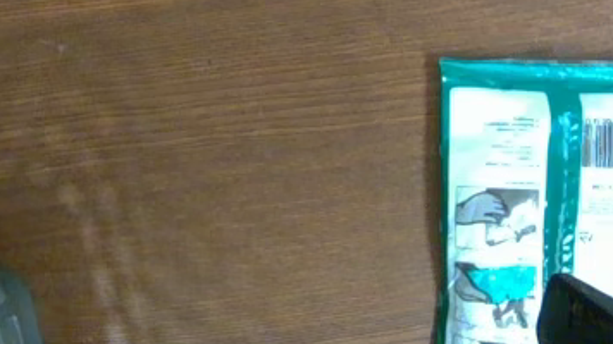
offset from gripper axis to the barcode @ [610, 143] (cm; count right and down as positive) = 21.3, 9.6
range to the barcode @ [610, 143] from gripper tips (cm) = 32.8
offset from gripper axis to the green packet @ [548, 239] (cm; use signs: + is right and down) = 17.5, 15.0
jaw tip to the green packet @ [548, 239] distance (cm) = 30.8
